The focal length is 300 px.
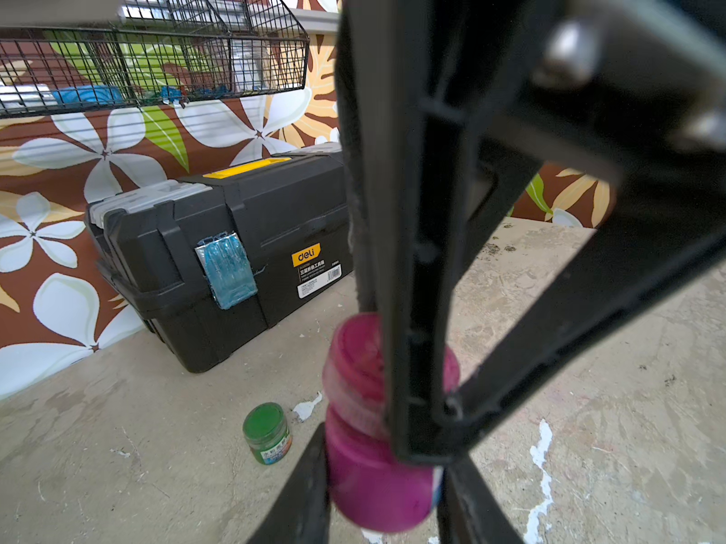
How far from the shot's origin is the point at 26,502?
287 mm

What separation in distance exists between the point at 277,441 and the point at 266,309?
186 mm

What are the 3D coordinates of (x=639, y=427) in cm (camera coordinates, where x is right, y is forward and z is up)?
(23.0, 23.6, -12.1)

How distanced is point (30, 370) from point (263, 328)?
323 mm

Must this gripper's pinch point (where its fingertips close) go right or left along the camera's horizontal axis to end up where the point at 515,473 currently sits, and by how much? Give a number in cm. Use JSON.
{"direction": "right", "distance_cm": 10.9}

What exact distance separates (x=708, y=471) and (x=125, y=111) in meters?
0.730

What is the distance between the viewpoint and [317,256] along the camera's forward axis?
458 mm

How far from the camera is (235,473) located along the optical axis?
272 millimetres

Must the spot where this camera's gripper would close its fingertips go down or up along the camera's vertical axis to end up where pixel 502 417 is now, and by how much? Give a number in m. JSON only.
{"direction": "up", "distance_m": 0.024}

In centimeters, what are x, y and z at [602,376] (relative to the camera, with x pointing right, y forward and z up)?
(23.5, 28.1, -9.6)

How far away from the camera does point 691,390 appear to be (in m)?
0.253

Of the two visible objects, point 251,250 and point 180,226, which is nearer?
point 180,226

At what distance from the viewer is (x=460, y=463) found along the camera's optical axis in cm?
7.5

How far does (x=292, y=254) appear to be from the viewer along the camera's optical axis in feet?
1.388

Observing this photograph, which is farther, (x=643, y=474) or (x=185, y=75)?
(x=185, y=75)

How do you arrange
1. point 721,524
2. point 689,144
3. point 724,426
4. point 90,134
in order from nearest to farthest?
point 689,144 → point 721,524 → point 724,426 → point 90,134

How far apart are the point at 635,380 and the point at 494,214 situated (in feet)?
1.006

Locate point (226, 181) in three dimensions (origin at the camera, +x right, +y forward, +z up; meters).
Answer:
(-0.164, 0.388, 0.104)

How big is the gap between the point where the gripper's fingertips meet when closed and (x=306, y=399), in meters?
0.249

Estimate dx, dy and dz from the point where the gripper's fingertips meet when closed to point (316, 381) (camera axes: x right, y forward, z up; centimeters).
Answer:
(-5.7, 24.4, -6.3)

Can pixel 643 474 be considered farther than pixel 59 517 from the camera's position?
No

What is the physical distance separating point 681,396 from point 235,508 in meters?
0.388

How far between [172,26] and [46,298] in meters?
0.387

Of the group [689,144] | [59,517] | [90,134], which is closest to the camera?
[689,144]

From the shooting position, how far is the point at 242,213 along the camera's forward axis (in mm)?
363

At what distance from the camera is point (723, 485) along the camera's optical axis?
0.636 ft

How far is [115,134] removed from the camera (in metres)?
0.457
